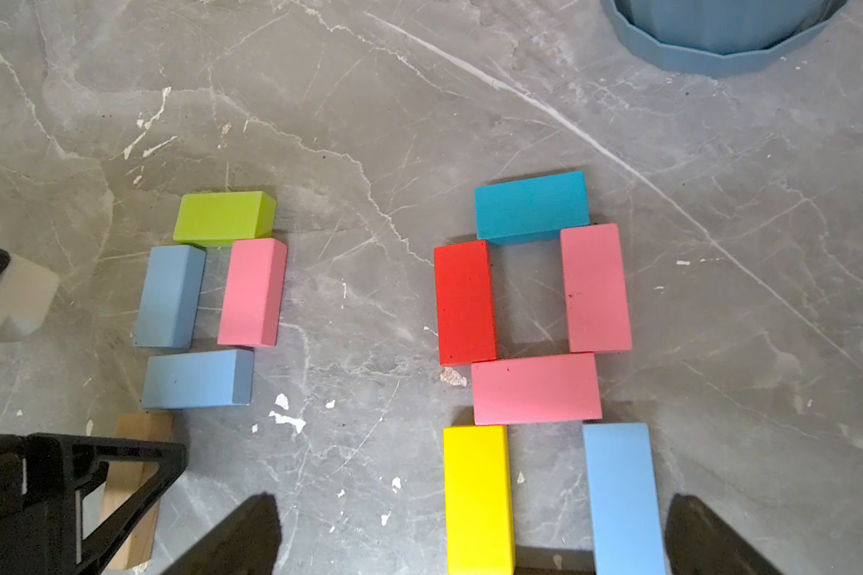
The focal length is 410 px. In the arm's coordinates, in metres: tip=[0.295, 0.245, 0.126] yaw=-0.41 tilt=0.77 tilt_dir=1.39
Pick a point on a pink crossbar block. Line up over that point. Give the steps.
Pink crossbar block: pixel (547, 400)
Where the gripper would land: (515, 461)
Offset right in the picture ≈ 0.018 m
Offset up in the picture ≈ 0.027 m
Picture right, in the arm's axes = (cos(yaw), sin(yaw)) = (cos(-0.41), sin(-0.41)) = (0.917, -0.399)
Picture up, in the arm's axes = (-sin(yaw), cos(yaw)) = (0.399, 0.917)
Move = offset right · picture right + offset up · picture up = 0.018 · (0.917, -0.399) + 0.027 · (0.399, 0.917) = (0.027, 0.018) m
New position = tip + move = (0.295, 0.245) + (0.027, 0.018) = (0.322, 0.263) m
Distance to move = √(0.027² + 0.018²) = 0.032 m
Already lined up (within 0.02 m)? 0.032 ≥ 0.02, so no
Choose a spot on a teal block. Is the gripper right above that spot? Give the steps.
Teal block: pixel (531, 207)
Where the gripper would land: (515, 461)
Offset right in the picture ≈ 0.014 m
Offset up in the picture ≈ 0.119 m
Picture right, in the arm's axes = (cos(yaw), sin(yaw)) = (cos(-0.41), sin(-0.41)) = (0.917, -0.399)
Picture up, in the arm's axes = (-sin(yaw), cos(yaw)) = (0.399, 0.917)
Move = offset right · picture right + offset up · picture up = 0.014 · (0.917, -0.399) + 0.119 · (0.399, 0.917) = (0.060, 0.104) m
New position = tip + move = (0.295, 0.245) + (0.060, 0.104) = (0.355, 0.349) m
Distance to move = √(0.060² + 0.104²) = 0.120 m
Lined up (within 0.02 m)? 0.120 ≥ 0.02, so no
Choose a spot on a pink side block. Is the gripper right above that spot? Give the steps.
Pink side block: pixel (595, 288)
Where the gripper would land: (515, 461)
Offset right in the picture ≈ 0.043 m
Offset up in the picture ≈ 0.077 m
Picture right, in the arm's axes = (cos(yaw), sin(yaw)) = (cos(-0.41), sin(-0.41)) = (0.917, -0.399)
Picture up, in the arm's axes = (-sin(yaw), cos(yaw)) = (0.399, 0.917)
Move = offset right · picture right + offset up · picture up = 0.043 · (0.917, -0.399) + 0.077 · (0.399, 0.917) = (0.070, 0.053) m
New position = tip + move = (0.295, 0.245) + (0.070, 0.053) = (0.365, 0.298) m
Distance to move = √(0.070² + 0.053²) = 0.088 m
Lined up (within 0.02 m)? 0.088 ≥ 0.02, so no
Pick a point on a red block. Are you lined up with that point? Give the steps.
Red block: pixel (463, 300)
Where the gripper would land: (515, 461)
Offset right in the picture ≈ -0.022 m
Offset up in the picture ≈ 0.073 m
Picture right, in the arm's axes = (cos(yaw), sin(yaw)) = (cos(-0.41), sin(-0.41)) = (0.917, -0.399)
Picture up, in the arm's axes = (-sin(yaw), cos(yaw)) = (0.399, 0.917)
Move = offset right · picture right + offset up · picture up = -0.022 · (0.917, -0.399) + 0.073 · (0.399, 0.917) = (0.009, 0.076) m
New position = tip + move = (0.295, 0.245) + (0.009, 0.076) = (0.304, 0.321) m
Distance to move = √(0.009² + 0.076²) = 0.077 m
Lined up (within 0.02 m)? 0.077 ≥ 0.02, so no
